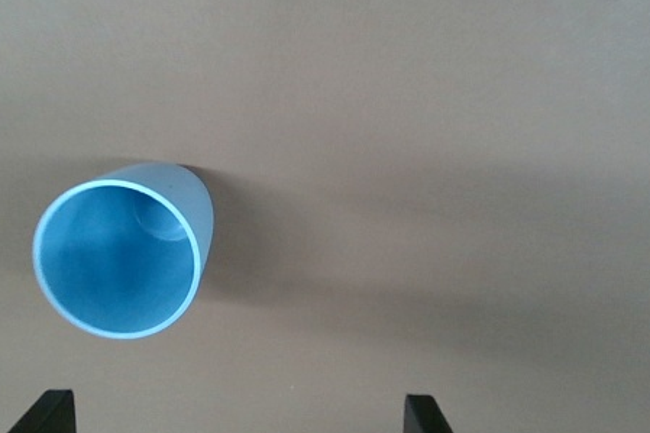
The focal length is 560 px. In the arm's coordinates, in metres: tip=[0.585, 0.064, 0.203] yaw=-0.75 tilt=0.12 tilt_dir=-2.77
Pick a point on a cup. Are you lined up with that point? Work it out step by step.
Cup: at (122, 242)
Spot straight below the gripper: (277, 225)
Offset right in the image ≈ -0.094 m
Offset up in the image ≈ -0.004 m
Image right, in the arm's axes = (cos(yaw), sin(yaw)) = (cos(-0.75), sin(-0.75)) = (0.732, -0.682)
Image up, in the arm's axes = (-sin(yaw), cos(yaw)) = (0.682, 0.732)
Move = offset right * image right + offset up * image up = -0.094 * (0.732, -0.682) + (-0.004) * (0.682, 0.732) = (-0.072, 0.061) m
New position = tip + move = (0.585, 0.064) + (-0.072, 0.061) = (0.513, 0.125) m
Length of the move = sqrt((-0.072)^2 + 0.061^2) = 0.094 m
Lined up (within 0.02 m)? 0.094 >= 0.02, so no
